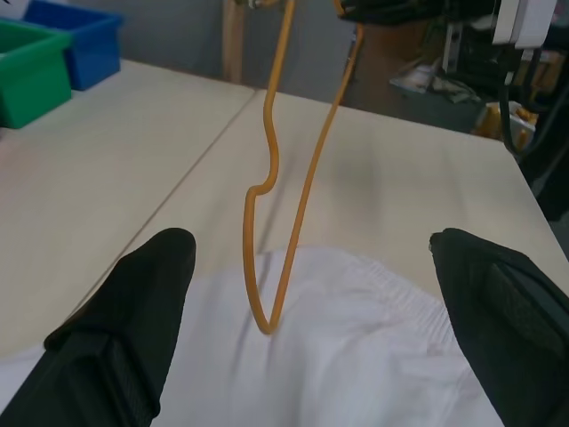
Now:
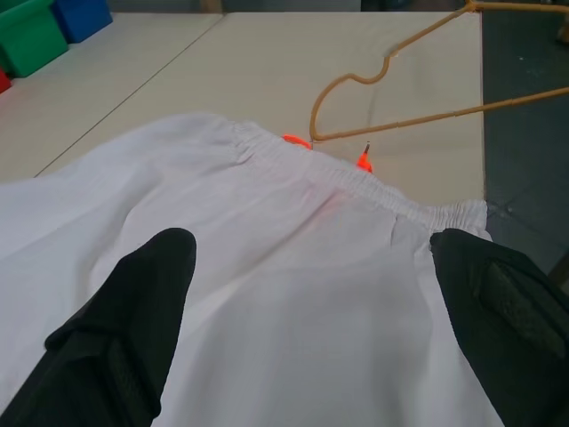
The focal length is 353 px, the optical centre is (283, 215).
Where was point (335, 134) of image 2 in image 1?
hidden
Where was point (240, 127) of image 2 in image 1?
[367, 269]
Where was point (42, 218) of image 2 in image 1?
hidden
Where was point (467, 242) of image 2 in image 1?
on the gripper
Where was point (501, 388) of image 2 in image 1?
on the gripper
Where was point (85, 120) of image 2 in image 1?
[128, 213]
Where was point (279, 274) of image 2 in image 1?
out of view
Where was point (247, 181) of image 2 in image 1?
[411, 357]
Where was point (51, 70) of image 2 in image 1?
[54, 124]
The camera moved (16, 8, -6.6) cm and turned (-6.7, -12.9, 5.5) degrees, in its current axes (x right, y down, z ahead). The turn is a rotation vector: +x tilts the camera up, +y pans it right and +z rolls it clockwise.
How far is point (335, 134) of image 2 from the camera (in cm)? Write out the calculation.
Same point in image 1: hidden, so can't triangulate
Depth ~ 32.0 cm
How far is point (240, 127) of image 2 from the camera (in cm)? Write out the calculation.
Same point in image 1: (367, 269)
Lens distortion: small
Without the rotation = (367, 269) rotated by (6.7, 12.9, -5.5) degrees = (459, 217)
Parallax in x = 459 - 240 = 219 px
Pixels from centre = 459 - 283 = 176 px
Depth = (focal length * move right - pixels from centre * move ahead) / parallax = (353 * 16 - 176 * (-6.6)) / 219 = (5648 - (-1161.6)) / 219 = 6809.6 / 219 = 31.1 cm
